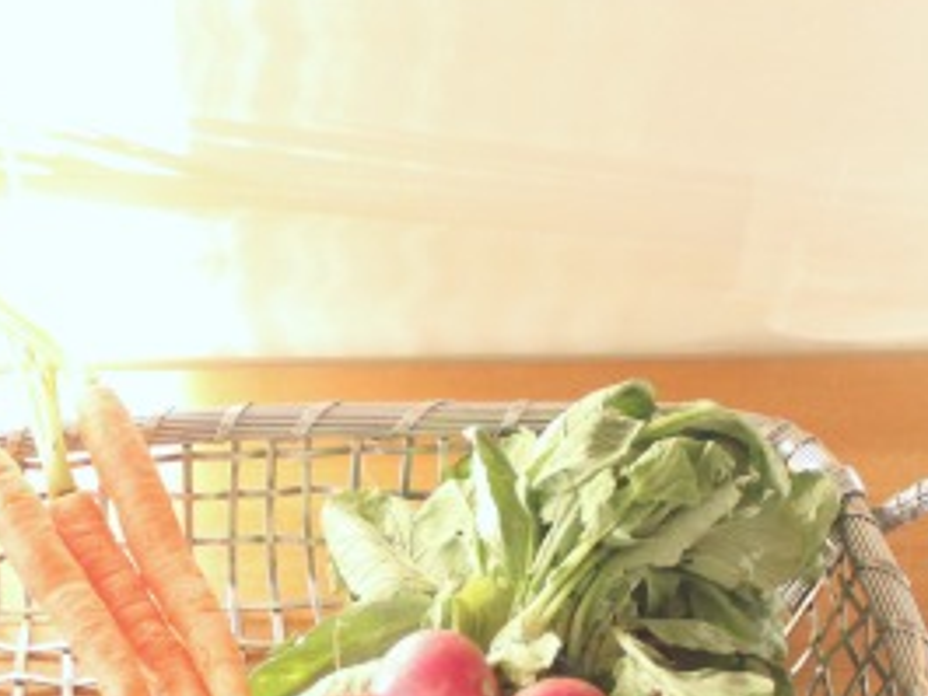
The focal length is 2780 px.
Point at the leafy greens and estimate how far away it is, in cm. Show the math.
Position in the image: (604, 592)
Edges: (323, 515), (779, 648)
Size in pixels = √((779 − 323)² + (648 − 515)²) = 475 px
Physical size ≈ 16.2 cm
Depth = focal length × physical size / size in pixels = 2780 × 16.2 / 475 = 94.8 cm
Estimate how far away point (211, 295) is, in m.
1.159
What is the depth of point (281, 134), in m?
1.116
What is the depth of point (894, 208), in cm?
119.3
